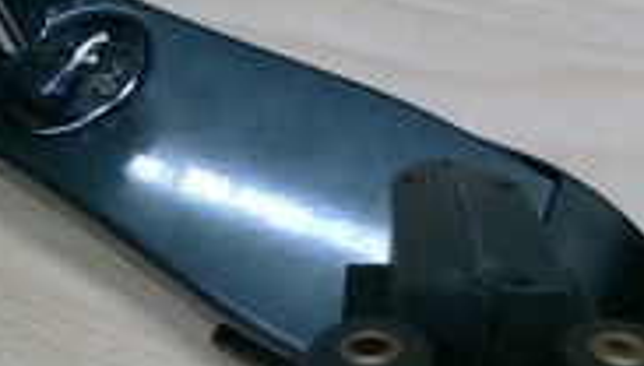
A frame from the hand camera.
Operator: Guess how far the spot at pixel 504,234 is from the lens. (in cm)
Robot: About 8.4 cm
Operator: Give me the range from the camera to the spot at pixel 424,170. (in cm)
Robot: About 10.2 cm
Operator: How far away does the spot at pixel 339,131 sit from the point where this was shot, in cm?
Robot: About 11.4 cm
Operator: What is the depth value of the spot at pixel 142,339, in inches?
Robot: About 5.1 in
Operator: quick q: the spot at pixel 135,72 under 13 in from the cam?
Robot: Yes
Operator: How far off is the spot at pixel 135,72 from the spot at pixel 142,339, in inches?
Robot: About 1.8 in
